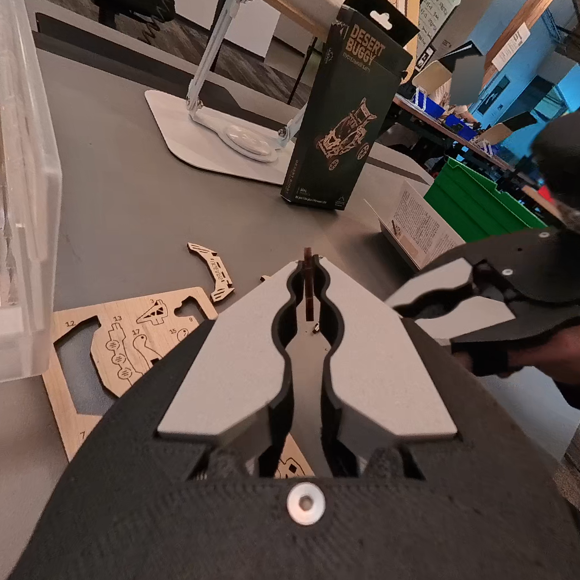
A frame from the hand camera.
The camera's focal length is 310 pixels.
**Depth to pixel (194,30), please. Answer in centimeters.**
369.2

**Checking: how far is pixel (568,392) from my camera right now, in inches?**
9.8

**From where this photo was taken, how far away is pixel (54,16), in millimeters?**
420

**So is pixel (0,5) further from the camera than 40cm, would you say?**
no

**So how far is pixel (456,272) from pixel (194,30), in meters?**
4.779

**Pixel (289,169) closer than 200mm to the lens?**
no

